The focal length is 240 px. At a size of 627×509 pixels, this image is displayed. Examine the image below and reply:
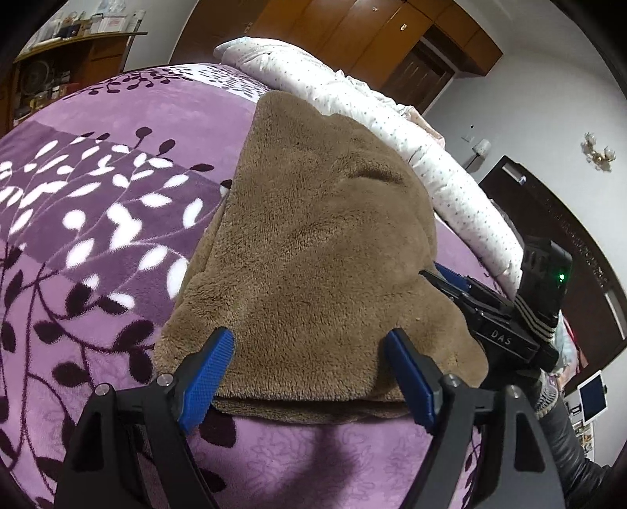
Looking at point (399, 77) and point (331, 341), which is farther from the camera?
point (399, 77)

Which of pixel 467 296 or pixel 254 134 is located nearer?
pixel 254 134

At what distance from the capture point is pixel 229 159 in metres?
0.230

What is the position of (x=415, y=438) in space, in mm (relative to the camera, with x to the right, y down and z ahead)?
(89, 142, 148)

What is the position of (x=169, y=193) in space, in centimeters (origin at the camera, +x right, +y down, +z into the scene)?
(-11.1, -5.9, 16.2)

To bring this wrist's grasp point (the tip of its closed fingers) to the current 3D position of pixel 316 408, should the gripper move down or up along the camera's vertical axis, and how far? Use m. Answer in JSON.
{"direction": "down", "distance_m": 0.045}

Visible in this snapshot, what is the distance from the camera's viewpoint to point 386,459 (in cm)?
12.8

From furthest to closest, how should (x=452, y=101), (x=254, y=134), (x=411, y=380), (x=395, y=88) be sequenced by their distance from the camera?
(x=395, y=88) → (x=452, y=101) → (x=254, y=134) → (x=411, y=380)

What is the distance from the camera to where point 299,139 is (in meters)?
0.158

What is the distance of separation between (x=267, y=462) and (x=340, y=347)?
0.079 metres

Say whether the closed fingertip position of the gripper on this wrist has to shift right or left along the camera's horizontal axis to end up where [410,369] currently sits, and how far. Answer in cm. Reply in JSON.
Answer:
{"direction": "right", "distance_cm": 4.1}

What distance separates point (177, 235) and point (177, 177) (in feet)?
0.217

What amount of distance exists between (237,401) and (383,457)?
0.116 meters

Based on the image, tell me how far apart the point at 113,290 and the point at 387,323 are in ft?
0.515

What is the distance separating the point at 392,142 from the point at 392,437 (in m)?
0.634

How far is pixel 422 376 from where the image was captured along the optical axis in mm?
76

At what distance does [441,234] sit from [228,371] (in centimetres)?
53.2

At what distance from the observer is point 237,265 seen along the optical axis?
0.119m

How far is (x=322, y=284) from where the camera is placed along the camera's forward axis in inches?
4.88

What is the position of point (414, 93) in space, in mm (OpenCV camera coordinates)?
(1507, -2465, 2504)

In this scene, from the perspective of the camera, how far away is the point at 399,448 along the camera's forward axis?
0.449 ft

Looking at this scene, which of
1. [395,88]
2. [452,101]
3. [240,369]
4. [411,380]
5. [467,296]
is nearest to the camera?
[411,380]

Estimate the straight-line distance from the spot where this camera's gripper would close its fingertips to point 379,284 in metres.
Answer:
0.048

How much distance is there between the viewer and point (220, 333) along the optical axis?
0.099 m

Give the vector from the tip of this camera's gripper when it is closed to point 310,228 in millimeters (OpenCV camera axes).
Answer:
(2, -57, 5)

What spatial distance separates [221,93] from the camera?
0.346 meters
